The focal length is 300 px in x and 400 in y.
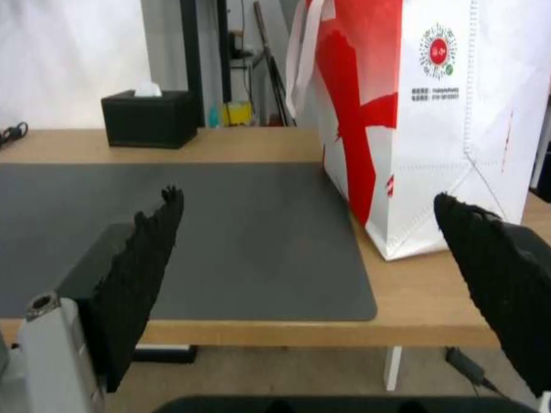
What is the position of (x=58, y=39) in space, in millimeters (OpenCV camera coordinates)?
(-643, -372, 888)

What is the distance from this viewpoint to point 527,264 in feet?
0.271

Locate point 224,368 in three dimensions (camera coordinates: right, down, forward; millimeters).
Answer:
(-213, 509, 1254)

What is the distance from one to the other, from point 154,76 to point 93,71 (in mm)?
175

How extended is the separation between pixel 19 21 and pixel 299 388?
1.297 meters

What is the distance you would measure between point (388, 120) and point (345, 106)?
62 mm

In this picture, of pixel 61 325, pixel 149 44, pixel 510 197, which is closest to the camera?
pixel 61 325

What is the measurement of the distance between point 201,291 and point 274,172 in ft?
1.008

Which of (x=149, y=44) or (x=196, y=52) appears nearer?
(x=149, y=44)

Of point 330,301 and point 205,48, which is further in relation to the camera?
point 205,48

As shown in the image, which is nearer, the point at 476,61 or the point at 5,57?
the point at 476,61

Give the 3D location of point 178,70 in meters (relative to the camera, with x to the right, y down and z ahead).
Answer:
(-0.349, -0.367, 1.073)

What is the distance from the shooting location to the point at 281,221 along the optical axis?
490 mm

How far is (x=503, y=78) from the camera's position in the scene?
34.8cm

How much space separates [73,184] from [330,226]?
20.32 inches

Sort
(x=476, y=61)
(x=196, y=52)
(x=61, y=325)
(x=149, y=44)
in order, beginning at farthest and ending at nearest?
(x=196, y=52)
(x=149, y=44)
(x=476, y=61)
(x=61, y=325)

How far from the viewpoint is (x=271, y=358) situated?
4.196ft

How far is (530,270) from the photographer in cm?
8.1

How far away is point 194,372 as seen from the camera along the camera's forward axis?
124.8 centimetres

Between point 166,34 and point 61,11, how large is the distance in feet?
0.933

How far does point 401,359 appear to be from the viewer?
4.054ft

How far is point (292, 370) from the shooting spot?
123.5 centimetres

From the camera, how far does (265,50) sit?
2.784 m
